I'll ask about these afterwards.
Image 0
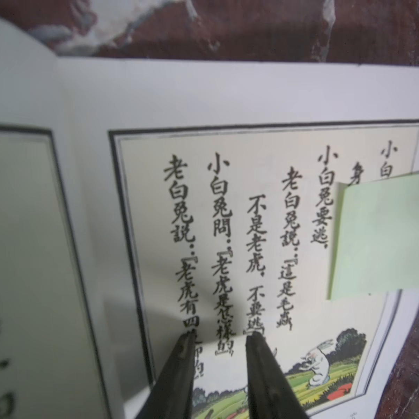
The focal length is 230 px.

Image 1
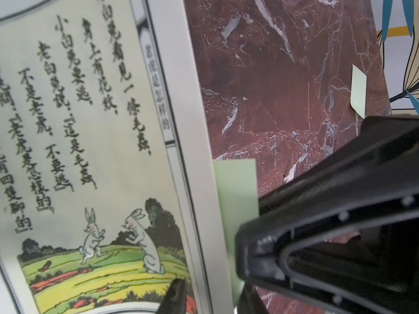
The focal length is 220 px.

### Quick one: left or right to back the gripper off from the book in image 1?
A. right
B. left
A

